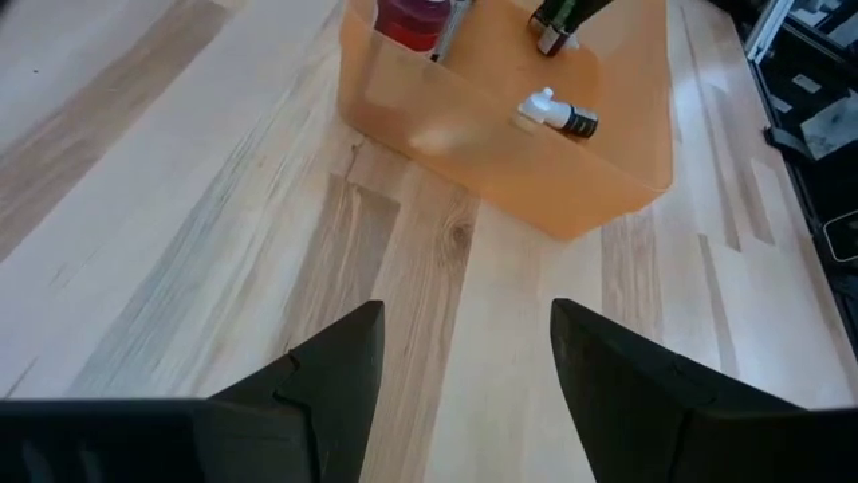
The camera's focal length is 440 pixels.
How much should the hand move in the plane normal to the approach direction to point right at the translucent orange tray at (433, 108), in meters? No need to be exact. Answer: left 0.01 meters, up 0.05 meters
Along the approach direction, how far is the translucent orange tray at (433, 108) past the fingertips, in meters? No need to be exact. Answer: 0.13 meters
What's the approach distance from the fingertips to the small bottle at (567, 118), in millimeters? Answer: 224 millimeters
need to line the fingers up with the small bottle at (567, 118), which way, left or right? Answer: right
